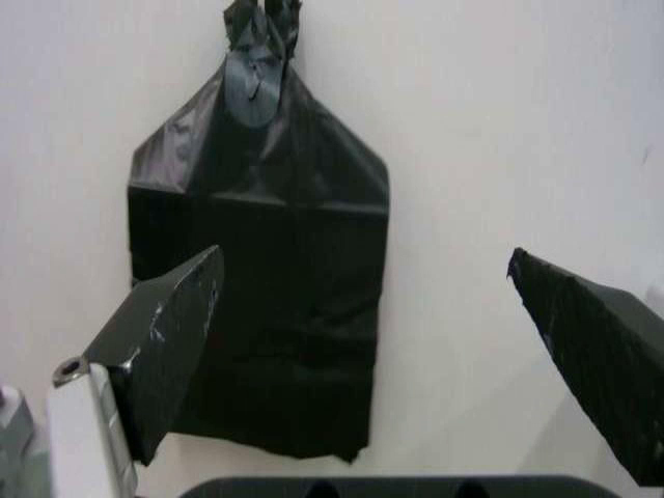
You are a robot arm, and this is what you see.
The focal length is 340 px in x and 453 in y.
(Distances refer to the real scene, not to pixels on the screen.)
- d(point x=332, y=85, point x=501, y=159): 0.211 metres
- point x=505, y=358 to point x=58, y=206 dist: 0.616 metres
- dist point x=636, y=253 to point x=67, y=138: 0.722 metres
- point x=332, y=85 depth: 0.396 metres
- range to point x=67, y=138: 0.431 metres
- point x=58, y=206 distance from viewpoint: 0.449 metres
